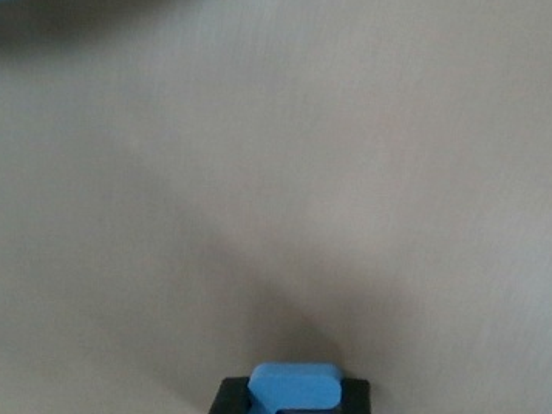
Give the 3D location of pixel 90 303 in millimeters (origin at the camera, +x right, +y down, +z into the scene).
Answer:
(-51, 27, 170)

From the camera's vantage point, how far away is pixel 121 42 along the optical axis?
6.36 inches

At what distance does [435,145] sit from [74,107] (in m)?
0.10

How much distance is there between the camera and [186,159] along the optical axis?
0.533 feet

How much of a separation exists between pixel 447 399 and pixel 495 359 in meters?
0.02

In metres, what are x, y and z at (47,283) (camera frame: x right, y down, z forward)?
(-0.063, 0.021, 0.171)

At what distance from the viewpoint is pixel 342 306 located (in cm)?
16.1

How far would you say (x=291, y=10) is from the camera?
155mm

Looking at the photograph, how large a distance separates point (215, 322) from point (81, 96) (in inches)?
2.77

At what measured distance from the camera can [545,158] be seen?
0.15 metres

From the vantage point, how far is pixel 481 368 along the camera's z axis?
15.7cm

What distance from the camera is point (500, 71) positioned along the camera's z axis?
14.9 cm

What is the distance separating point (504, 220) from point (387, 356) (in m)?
0.05

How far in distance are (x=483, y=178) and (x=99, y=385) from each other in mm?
120

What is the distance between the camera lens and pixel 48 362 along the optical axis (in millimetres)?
173

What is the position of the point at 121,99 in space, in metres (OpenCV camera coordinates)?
(-0.041, -0.028, 0.163)

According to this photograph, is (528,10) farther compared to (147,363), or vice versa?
(147,363)

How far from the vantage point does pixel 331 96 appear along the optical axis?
0.16 meters

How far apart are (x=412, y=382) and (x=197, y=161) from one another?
0.08m
